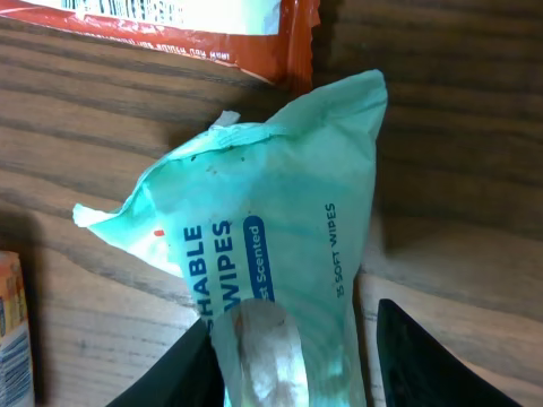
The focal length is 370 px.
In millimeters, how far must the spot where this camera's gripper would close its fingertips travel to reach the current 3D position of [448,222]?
56

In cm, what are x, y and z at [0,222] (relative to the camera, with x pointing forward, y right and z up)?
(13.5, -9.6, -0.7)

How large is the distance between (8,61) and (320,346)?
12.8 centimetres

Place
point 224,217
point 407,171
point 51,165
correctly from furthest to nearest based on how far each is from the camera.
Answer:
point 51,165, point 407,171, point 224,217

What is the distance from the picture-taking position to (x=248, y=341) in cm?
8.0

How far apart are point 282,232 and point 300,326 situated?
0.86 inches

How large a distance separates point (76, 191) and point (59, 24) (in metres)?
0.054

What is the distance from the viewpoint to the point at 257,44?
91 millimetres

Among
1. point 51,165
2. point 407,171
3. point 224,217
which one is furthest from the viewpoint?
point 51,165

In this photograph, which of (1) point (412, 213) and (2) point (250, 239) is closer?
(2) point (250, 239)

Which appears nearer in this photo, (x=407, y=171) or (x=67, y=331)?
(x=407, y=171)

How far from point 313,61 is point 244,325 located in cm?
7.2

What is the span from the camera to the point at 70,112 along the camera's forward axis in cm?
12.0

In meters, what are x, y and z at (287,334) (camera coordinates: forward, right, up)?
(0.082, 0.004, -0.029)

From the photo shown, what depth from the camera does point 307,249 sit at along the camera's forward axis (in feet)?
0.269

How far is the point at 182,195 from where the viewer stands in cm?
7.7

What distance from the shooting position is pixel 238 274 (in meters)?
0.078

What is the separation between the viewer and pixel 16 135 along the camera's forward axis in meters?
0.125

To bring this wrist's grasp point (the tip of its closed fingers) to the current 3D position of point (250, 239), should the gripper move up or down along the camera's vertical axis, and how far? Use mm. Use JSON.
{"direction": "up", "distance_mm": 27}

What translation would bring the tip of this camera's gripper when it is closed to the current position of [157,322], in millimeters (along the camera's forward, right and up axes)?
(38, -45, -8)

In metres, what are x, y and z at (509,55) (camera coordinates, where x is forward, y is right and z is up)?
(0.092, 0.063, 0.039)

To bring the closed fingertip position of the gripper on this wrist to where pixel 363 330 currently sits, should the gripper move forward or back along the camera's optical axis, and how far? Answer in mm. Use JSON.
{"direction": "forward", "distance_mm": 22}

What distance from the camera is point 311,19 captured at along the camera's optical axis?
0.087 meters

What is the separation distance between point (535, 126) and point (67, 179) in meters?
0.143

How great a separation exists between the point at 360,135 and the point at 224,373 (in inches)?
2.40

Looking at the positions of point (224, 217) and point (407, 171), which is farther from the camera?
point (407, 171)

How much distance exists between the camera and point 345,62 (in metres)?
0.101
